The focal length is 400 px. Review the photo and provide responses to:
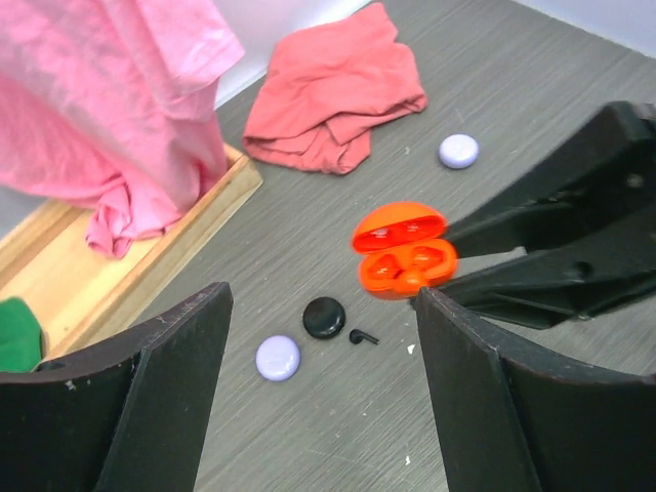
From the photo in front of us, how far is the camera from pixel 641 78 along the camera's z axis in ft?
1.727

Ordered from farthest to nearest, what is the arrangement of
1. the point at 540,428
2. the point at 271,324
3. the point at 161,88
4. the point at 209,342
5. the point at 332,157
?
the point at 332,157, the point at 271,324, the point at 161,88, the point at 209,342, the point at 540,428

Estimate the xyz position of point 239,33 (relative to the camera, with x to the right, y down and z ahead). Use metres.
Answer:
(-0.146, -0.352, 0.655)

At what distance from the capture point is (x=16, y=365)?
496mm

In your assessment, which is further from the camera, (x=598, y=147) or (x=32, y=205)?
(x=32, y=205)

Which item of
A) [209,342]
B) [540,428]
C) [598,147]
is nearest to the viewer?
[540,428]

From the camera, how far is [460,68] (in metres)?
0.604

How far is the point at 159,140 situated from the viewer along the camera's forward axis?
1.398 feet

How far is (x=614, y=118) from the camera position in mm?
161

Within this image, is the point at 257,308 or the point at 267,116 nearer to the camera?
the point at 257,308

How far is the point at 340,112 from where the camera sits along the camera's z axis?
0.574 metres

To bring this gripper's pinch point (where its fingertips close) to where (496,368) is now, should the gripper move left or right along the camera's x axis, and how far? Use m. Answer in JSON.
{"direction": "right", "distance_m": 0.036}

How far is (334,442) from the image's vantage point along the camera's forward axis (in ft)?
1.318

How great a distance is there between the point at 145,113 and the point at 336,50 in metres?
0.355

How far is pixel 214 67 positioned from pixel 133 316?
33.6cm

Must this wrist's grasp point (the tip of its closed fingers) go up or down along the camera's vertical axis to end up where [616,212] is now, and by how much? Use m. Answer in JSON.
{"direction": "up", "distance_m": 0.033}

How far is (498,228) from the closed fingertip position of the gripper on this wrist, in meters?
0.107

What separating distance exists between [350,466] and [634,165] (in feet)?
1.147

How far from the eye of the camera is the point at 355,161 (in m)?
0.552

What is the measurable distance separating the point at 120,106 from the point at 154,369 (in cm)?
39.1

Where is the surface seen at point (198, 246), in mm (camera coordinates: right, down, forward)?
(-175, -1, 542)

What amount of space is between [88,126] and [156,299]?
0.736ft

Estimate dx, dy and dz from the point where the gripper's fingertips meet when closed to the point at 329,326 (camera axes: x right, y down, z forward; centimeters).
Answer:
(0.4, 6.9, 29.0)

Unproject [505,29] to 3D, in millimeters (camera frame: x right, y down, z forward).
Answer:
(278, -342, 622)

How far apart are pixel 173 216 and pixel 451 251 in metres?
0.438

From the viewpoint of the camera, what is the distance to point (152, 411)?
0.084 metres
